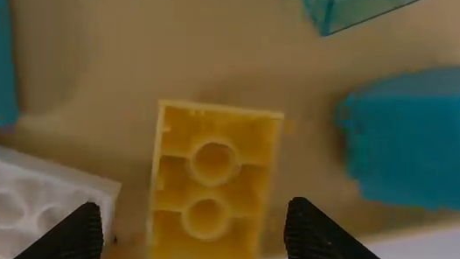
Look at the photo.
Comparing the teal block at (414,140) with the small yellow block at (209,210), which one lies farther from the fingertips of the gripper? -> The teal block
Express, in the camera's frame, the shift needed to bring the long white block at (3,208) to the location of the teal block at (414,140): left/right, up/down, forward/back. A rough figure will do. -> Right by 0.12 m, up by 0.02 m, back by 0.02 m
